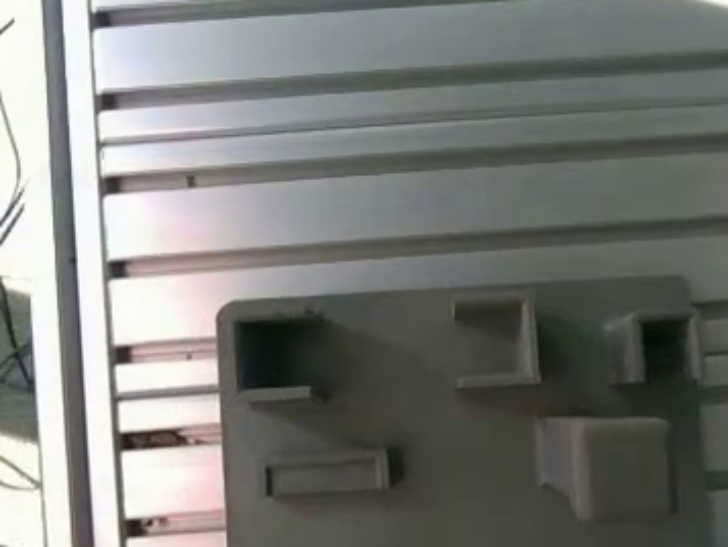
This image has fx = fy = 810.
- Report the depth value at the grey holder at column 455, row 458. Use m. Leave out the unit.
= 0.356
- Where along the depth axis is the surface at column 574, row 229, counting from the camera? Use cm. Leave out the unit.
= 37.4
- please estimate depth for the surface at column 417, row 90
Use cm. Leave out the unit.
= 39.1
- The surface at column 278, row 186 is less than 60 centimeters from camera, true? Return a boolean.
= True
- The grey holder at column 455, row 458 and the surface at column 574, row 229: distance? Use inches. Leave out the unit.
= 4.7
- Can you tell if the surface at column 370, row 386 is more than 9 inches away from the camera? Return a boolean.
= True
